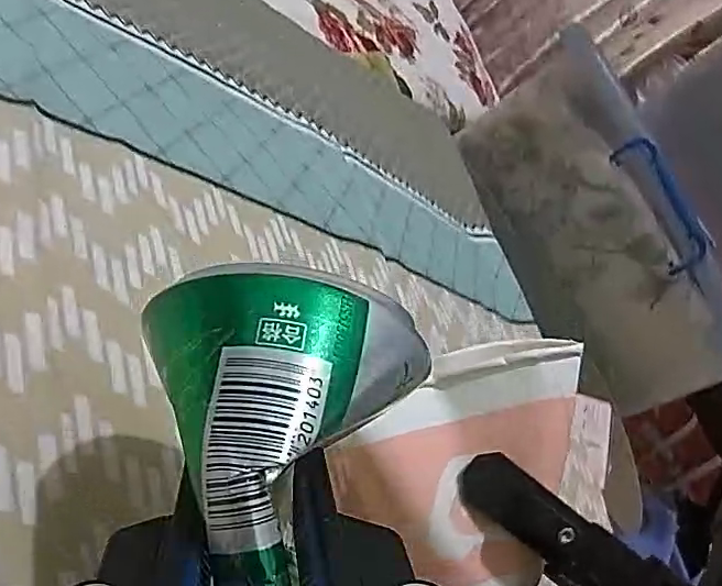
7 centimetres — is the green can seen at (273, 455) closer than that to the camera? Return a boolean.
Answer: False
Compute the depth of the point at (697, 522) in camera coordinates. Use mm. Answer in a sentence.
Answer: The point at (697, 522) appears at a camera distance of 1157 millimetres.
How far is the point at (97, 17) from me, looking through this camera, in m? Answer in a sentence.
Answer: The z-distance from the camera to the point at (97, 17) is 0.278 metres.
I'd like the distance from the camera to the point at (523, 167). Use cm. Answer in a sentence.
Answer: The depth of the point at (523, 167) is 78.0 centimetres.
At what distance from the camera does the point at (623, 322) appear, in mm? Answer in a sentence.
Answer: The camera is separated from the point at (623, 322) by 741 millimetres.
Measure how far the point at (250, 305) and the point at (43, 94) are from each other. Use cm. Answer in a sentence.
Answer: The direct distance between the point at (250, 305) and the point at (43, 94) works out to 16.8 centimetres.
